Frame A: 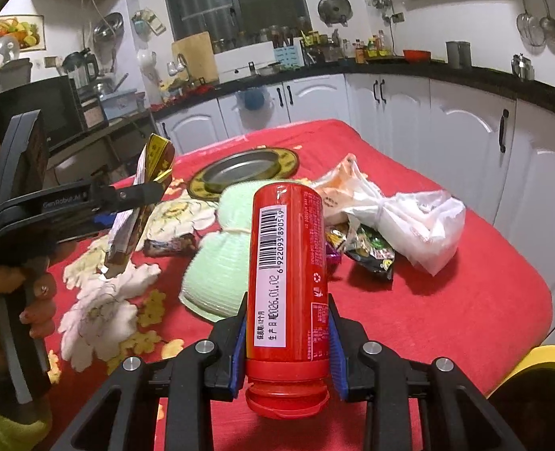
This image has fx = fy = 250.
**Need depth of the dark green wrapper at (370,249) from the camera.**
The z-distance from the camera to the dark green wrapper at (370,249) is 7.7 in.

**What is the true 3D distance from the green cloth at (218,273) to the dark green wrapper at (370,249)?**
The estimated distance from the dark green wrapper at (370,249) to the green cloth at (218,273) is 4.9 in.

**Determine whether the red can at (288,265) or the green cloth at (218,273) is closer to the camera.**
Between the red can at (288,265) and the green cloth at (218,273), the one that comes first in depth is the red can.

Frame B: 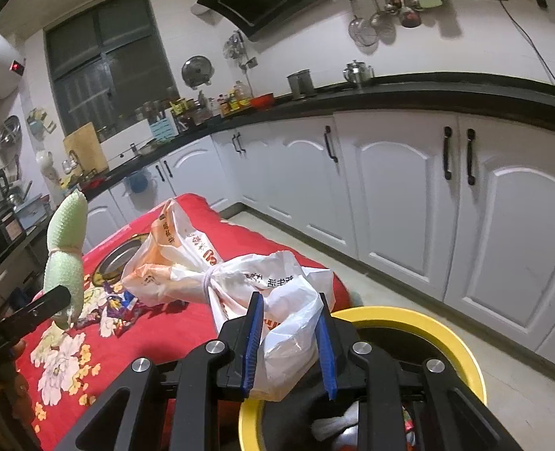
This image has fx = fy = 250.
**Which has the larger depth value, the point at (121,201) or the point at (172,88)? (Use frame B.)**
Between the point at (121,201) and the point at (172,88), the one lying at greater depth is the point at (172,88).

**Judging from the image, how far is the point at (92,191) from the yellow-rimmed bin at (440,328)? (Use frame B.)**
The straight-line distance between the point at (92,191) and the yellow-rimmed bin at (440,328) is 73.2 in.

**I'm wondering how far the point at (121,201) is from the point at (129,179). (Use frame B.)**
Straight-line distance, the point at (129,179) to the point at (121,201): 6.6 in.

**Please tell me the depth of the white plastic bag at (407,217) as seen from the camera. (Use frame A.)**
From where the picture was taken, the white plastic bag at (407,217) is about 7.2 in away.

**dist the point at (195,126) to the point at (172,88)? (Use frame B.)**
Straight-line distance, the point at (195,126) to the point at (172,88): 19.7 in.

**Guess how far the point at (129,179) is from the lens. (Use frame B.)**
In camera coordinates, the point at (129,179) has a depth of 56.3 in.

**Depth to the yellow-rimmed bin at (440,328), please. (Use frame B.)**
Measured from the camera, the yellow-rimmed bin at (440,328) is 8.9 in away.

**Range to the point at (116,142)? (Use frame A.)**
The point at (116,142) sits 53.8 in from the camera.

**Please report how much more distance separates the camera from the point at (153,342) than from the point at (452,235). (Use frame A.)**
Along the optical axis, the point at (153,342) is offset behind the point at (452,235) by 1.2 in.

